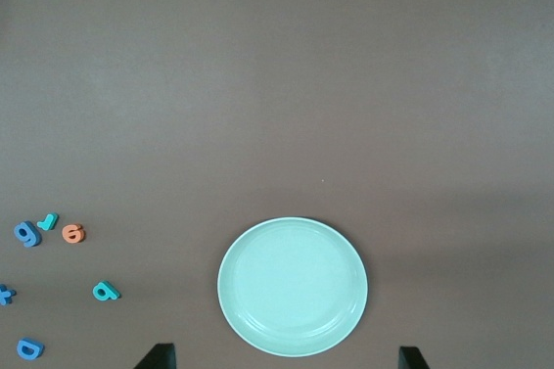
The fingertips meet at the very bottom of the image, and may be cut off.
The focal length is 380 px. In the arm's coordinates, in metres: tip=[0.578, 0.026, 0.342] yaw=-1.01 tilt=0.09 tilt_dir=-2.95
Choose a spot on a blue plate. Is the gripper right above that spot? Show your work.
Blue plate: at (292, 281)
Spot straight below the gripper: (312, 211)
Gap right in the image ~ -0.030 m
Gap up in the image ~ -0.097 m
Image right, in the arm's axes = (cos(yaw), sin(yaw)) = (cos(-1.01), sin(-1.01)) = (0.532, -0.847)
Image up, in the arm's axes = (-sin(yaw), cos(yaw)) = (0.847, 0.532)
Move = gap right * image right + gap up * image up = -0.030 * (0.532, -0.847) + (-0.097) * (0.847, 0.532) = (-0.098, -0.026) m
New position = tip + move = (0.578, 0.026) + (-0.098, -0.026) = (0.480, 0.000) m
Distance to move = sqrt((-0.098)**2 + (-0.026)**2) = 0.101 m
Lined up (within 0.02 m)? 0.101 >= 0.02, so no
